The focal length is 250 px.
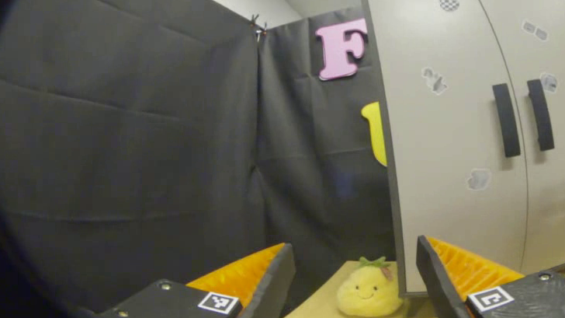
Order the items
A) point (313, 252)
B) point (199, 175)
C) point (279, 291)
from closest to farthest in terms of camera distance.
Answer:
point (279, 291), point (199, 175), point (313, 252)

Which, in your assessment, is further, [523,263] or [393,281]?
[393,281]

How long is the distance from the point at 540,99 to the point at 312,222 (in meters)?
1.127

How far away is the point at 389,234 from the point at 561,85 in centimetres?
99.4

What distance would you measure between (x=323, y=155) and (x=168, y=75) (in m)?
0.795

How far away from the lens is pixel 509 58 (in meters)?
0.292

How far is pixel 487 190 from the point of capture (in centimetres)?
35.7

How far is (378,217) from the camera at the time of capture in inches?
41.98

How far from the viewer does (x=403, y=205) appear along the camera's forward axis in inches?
18.43

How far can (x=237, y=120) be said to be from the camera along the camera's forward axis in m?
1.161

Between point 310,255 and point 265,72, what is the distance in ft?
3.676

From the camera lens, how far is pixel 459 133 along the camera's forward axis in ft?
1.261

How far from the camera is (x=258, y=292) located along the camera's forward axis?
4.13 inches

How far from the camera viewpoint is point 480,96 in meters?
0.347

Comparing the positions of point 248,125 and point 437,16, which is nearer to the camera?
point 437,16

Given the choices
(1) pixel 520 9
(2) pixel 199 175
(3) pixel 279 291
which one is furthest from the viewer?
(2) pixel 199 175

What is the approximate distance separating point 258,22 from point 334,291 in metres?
1.691

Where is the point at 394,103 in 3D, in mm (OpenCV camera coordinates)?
(229, -129, 460)

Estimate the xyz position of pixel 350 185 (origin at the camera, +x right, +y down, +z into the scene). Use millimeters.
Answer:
(308, 144, 1117)

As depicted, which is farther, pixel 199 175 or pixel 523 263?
pixel 199 175

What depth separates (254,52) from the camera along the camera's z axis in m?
1.337

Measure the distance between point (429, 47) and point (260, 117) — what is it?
962mm

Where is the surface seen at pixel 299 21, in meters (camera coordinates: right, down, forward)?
(0.057, -0.897, 1.244)
